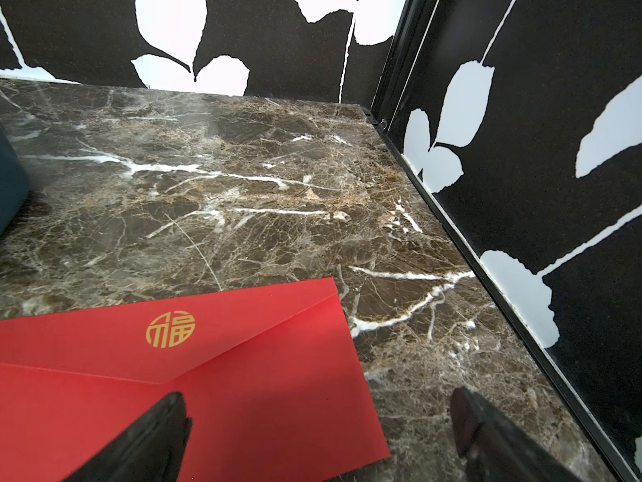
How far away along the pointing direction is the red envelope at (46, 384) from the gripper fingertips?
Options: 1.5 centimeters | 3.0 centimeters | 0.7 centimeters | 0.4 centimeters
3.0 centimeters
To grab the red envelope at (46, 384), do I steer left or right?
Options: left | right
left
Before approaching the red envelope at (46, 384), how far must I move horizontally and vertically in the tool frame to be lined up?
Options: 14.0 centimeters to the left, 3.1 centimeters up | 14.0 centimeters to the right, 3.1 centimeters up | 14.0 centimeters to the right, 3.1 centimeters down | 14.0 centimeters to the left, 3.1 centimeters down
14.0 centimeters to the left, 3.1 centimeters down
